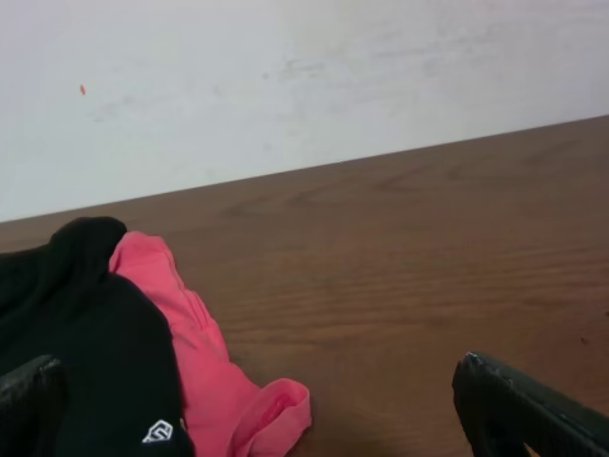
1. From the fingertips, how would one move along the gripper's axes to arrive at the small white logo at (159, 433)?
0.063 meters to the left; 0.155 meters down; 0.103 meters forward.
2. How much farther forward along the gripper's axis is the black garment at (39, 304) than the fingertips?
0.260 meters.
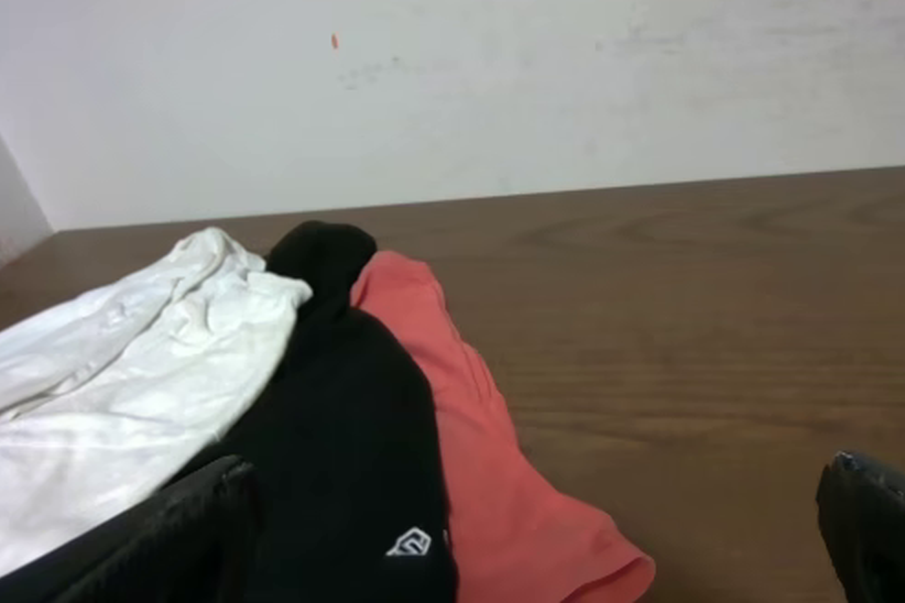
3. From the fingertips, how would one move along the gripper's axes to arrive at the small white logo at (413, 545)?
0.055 meters to the left; 0.146 meters down; 0.107 meters forward.
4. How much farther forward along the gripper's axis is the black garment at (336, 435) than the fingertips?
0.175 meters.
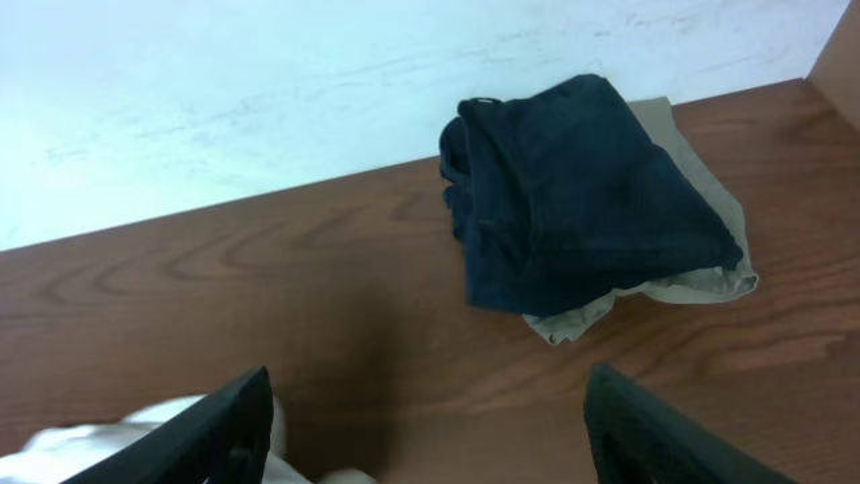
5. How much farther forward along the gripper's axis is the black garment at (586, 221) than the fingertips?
0.325 meters.
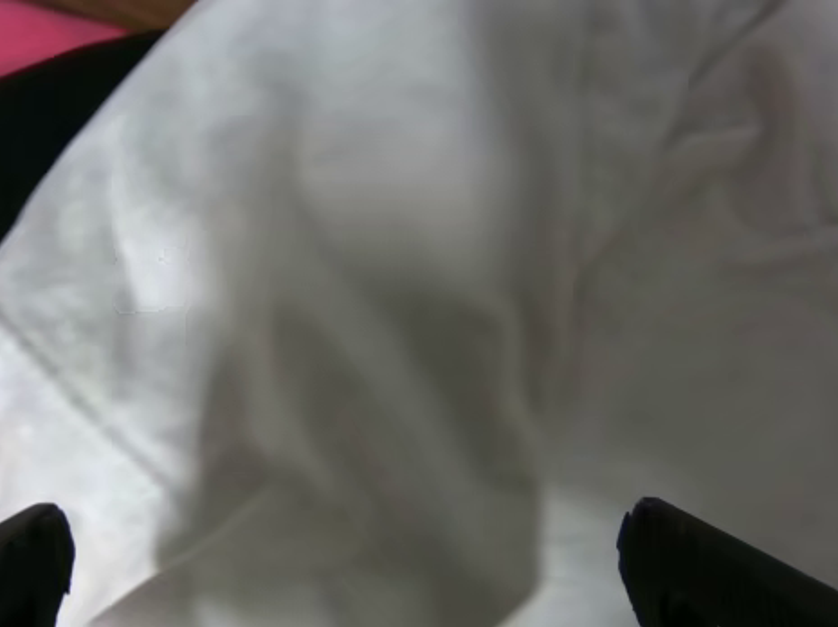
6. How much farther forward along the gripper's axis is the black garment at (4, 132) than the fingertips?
0.127 meters.
